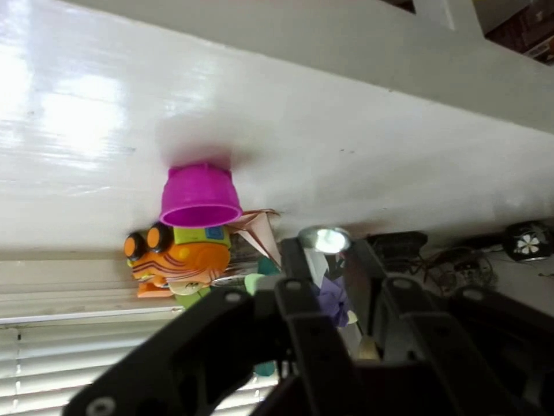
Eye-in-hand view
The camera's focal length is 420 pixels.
### Looking at the picture, what's the actual width of the pink cup?
about 0.051 m

### Depth-wise, the pink cup or the orange toy car: which comes first?
the pink cup

### What's the length of the vector from the orange toy car near (191, 260) to the pink cup near (200, 191)?
about 0.154 m

### The counter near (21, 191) is how far from the camera?
about 0.310 m

